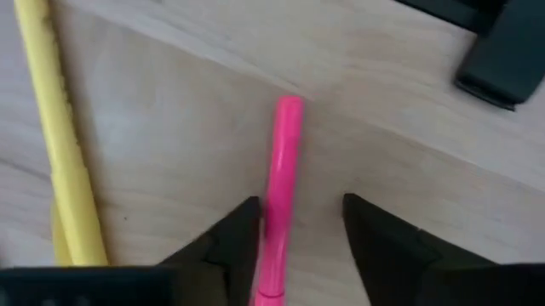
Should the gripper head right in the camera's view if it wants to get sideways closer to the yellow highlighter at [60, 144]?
no

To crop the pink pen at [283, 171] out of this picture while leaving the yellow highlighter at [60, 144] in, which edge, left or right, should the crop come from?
right

